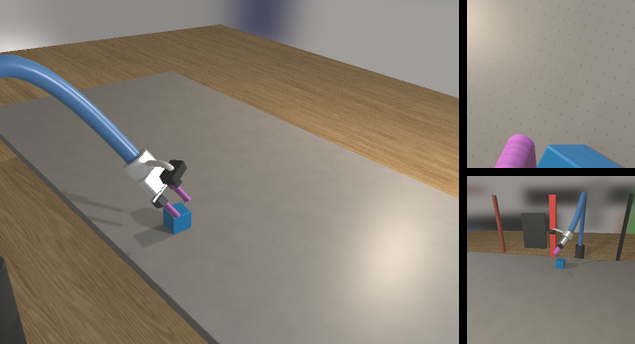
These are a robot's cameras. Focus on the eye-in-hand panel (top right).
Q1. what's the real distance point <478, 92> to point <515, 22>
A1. 7 centimetres.

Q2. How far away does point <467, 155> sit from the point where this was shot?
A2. 28 centimetres.

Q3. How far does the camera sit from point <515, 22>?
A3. 28 centimetres.

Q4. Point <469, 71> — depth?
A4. 30 centimetres.

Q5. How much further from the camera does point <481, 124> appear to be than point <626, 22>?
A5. 5 centimetres.

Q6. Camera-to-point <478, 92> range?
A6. 29 centimetres.

